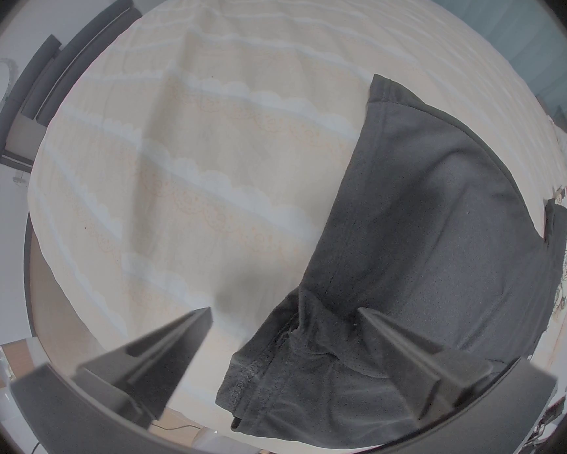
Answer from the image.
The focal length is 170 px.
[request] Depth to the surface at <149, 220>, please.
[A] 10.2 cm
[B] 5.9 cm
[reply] A
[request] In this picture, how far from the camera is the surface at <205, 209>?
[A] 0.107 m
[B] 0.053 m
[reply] A
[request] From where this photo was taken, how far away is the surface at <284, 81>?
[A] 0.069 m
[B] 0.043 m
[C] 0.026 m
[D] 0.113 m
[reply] D
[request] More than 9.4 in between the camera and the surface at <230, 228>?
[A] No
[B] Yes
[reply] A
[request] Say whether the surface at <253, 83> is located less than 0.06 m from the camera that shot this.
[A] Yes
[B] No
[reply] B
